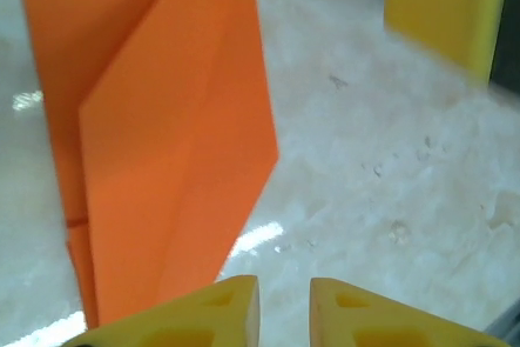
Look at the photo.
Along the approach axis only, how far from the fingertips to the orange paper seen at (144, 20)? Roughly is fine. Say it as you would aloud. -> eleven centimetres
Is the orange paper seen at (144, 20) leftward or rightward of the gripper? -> left
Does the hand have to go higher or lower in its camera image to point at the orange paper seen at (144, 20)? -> up
